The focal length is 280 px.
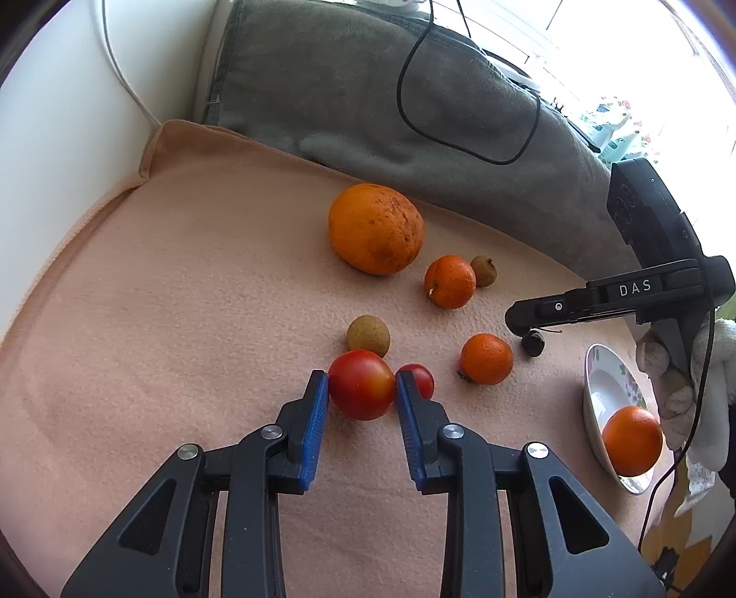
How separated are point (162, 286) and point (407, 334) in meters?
0.16

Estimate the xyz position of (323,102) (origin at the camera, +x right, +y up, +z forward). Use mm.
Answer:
(-39, 202, 228)

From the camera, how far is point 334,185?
27.2 cm

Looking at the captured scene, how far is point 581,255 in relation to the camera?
35.4 cm

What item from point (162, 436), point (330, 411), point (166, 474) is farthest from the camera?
point (330, 411)

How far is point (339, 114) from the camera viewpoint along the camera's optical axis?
238 mm

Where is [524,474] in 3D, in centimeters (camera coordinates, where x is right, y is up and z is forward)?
(4.6, -4.8, 6.0)

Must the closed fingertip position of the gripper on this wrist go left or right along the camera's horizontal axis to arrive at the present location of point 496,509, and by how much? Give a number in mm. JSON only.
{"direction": "right", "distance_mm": 30}

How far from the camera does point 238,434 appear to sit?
0.358ft

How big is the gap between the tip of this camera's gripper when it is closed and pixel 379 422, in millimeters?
29

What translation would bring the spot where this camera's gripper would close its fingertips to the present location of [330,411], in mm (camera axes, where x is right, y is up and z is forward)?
(-16, -18, 3)

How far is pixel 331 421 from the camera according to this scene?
0.13 m

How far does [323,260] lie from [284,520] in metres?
0.17

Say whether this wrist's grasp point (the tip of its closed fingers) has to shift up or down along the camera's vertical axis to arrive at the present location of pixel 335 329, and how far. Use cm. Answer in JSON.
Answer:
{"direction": "up", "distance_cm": 2.1}

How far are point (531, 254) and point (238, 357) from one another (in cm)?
38.2

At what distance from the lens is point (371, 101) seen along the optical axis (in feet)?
0.72

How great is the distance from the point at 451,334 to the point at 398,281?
0.188ft

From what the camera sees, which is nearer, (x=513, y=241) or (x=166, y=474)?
(x=166, y=474)

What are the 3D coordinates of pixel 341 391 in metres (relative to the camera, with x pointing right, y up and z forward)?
(-0.009, -0.037, 0.119)

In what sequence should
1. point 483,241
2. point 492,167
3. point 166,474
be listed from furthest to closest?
1. point 483,241
2. point 492,167
3. point 166,474

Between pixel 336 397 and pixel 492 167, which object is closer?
pixel 336 397

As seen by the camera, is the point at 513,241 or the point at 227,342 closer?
the point at 227,342

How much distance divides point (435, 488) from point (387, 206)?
0.17 meters

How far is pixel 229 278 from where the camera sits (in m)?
0.16

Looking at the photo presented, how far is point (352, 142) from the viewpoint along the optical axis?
0.26 m

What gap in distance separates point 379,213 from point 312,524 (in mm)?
181

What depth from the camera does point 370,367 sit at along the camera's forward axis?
12.0cm
